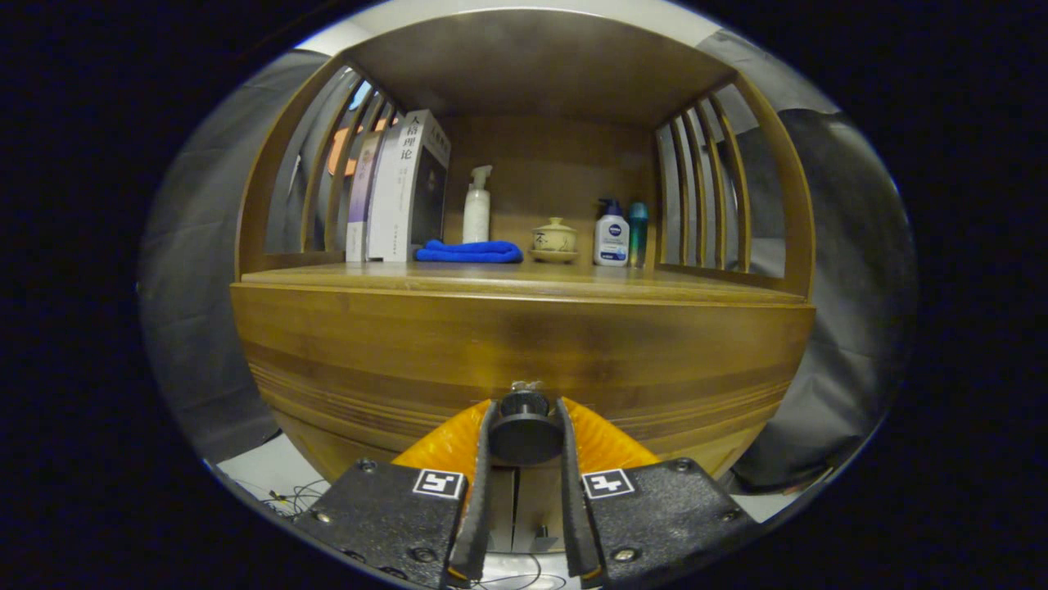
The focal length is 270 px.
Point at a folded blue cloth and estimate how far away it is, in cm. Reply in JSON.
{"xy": [468, 251], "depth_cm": 34.2}
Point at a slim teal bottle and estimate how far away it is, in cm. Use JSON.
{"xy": [639, 232], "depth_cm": 46.1}
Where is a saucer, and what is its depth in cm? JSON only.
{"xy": [556, 257], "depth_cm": 41.5}
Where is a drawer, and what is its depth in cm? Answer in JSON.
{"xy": [368, 360], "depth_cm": 14.0}
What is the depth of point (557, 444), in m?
0.104
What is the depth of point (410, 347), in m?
0.139
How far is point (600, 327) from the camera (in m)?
0.139
